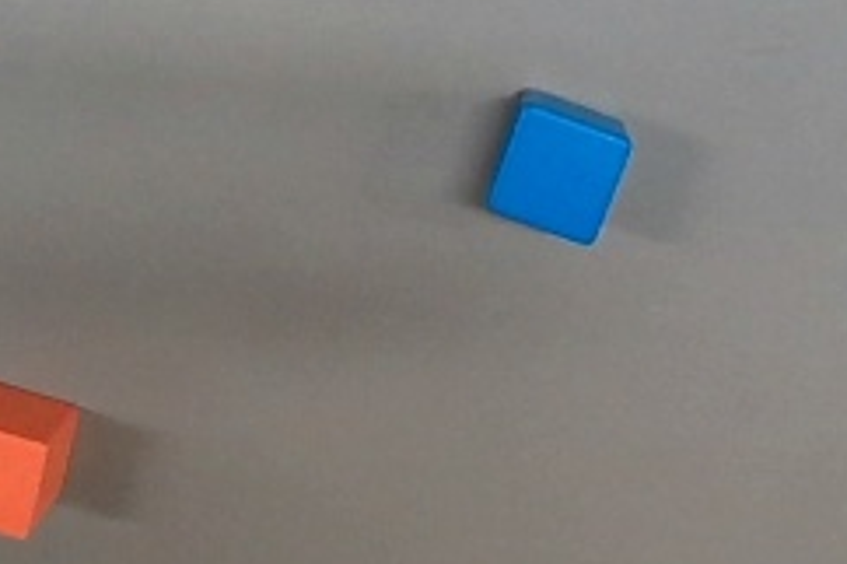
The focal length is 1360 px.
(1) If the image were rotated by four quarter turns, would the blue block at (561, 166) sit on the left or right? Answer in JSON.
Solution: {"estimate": "right"}
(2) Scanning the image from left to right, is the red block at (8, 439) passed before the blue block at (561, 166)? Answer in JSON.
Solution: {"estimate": "yes"}
